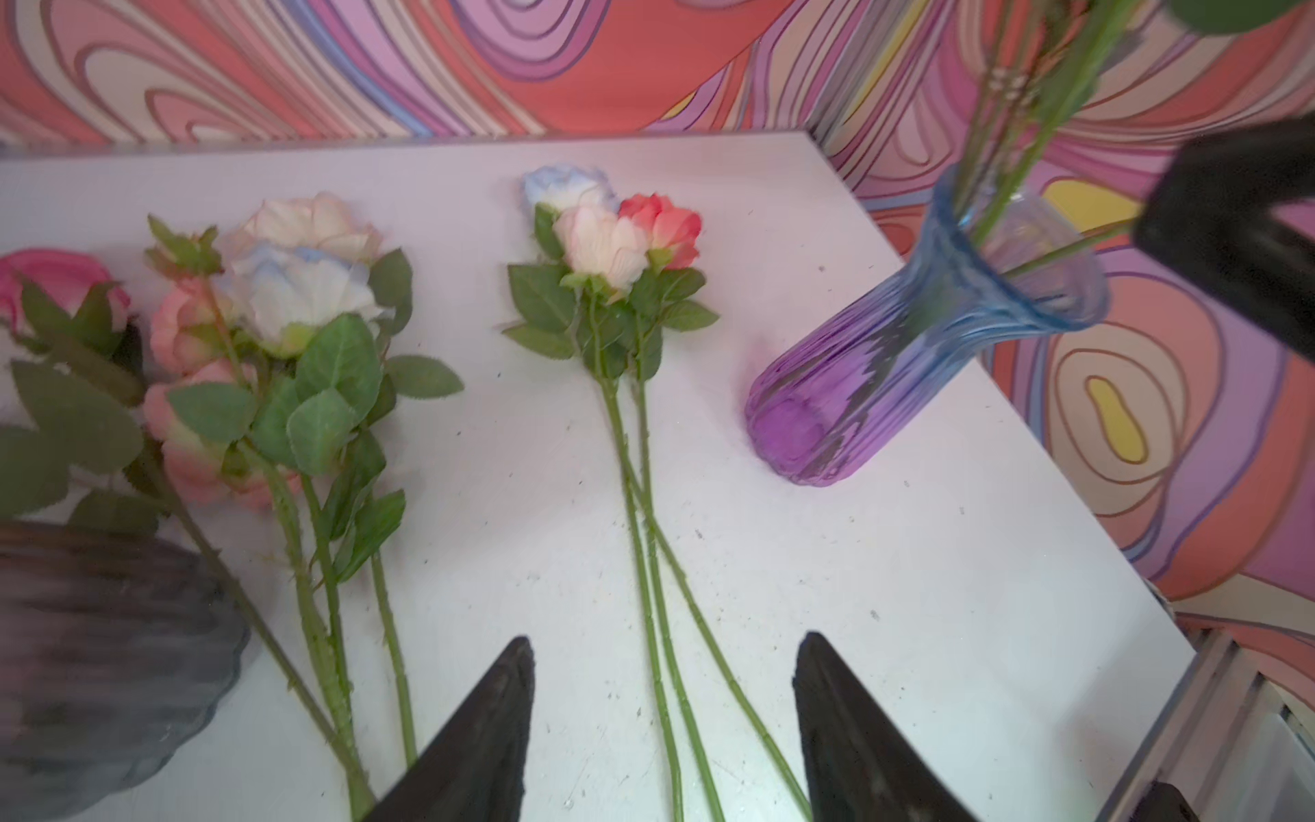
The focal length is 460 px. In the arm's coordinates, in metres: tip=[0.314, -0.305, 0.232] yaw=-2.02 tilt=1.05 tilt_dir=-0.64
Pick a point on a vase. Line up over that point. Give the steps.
Vase: pixel (837, 395)
Spot straight below the gripper: (542, 697)
Gap right in the picture: about 0.165 m
Gap up in the picture: about 0.162 m
Picture right, in the arm's axes = (cos(yaw), sin(yaw)) = (cos(-2.02), sin(-2.02)) = (-0.434, -0.901)
Picture up, in the arm's axes = (-sin(yaw), cos(yaw)) = (0.901, -0.434)
Move = gap right * picture right + gap up * picture up = 0.165 * (-0.434, -0.901) + 0.162 * (0.901, -0.434) = (0.074, -0.219) m
New position = tip + move = (0.314, -0.305) + (0.074, -0.219) = (0.388, -0.524) m
Length of the move = sqrt(0.074^2 + (-0.219)^2) = 0.231 m
Lined up to begin with (within 0.02 m)? 0.231 >= 0.02, so no
